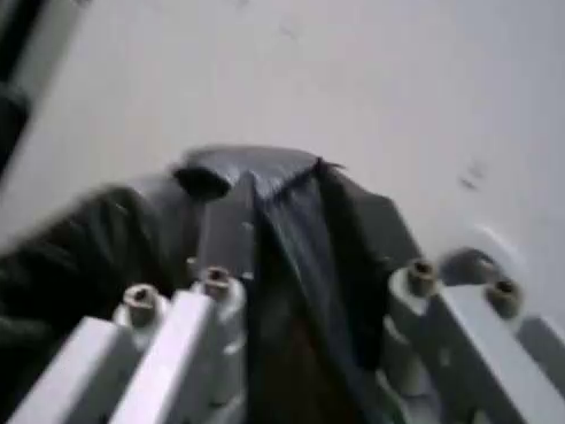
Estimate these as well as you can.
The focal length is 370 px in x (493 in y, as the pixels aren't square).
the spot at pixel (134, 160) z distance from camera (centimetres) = 61
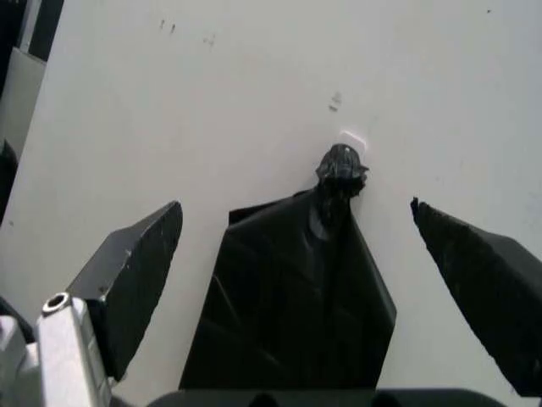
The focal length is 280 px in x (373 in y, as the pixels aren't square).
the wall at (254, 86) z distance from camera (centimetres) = 54
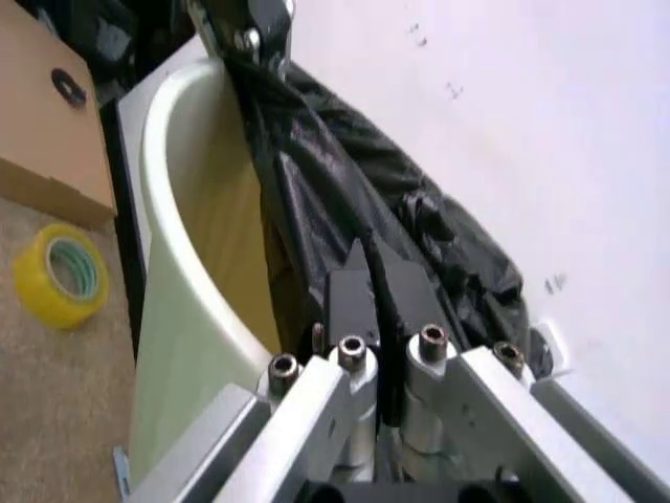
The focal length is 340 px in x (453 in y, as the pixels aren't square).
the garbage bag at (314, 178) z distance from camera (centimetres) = 19
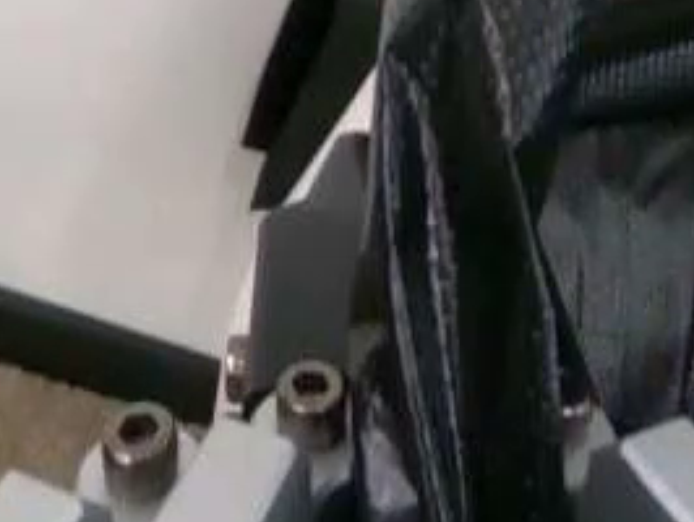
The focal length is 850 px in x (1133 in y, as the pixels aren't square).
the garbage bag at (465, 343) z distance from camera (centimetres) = 9
